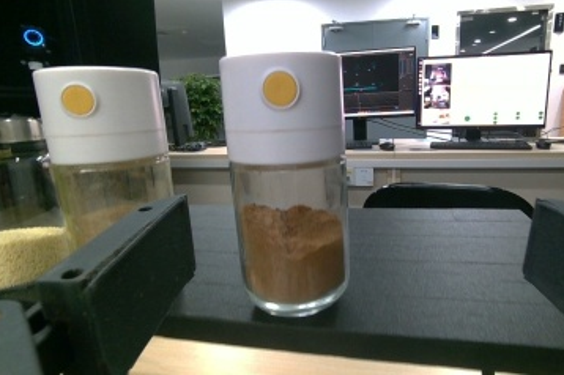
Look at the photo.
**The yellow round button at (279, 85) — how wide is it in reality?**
1.4 centimeters

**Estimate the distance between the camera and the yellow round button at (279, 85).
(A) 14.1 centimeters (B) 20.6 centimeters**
A

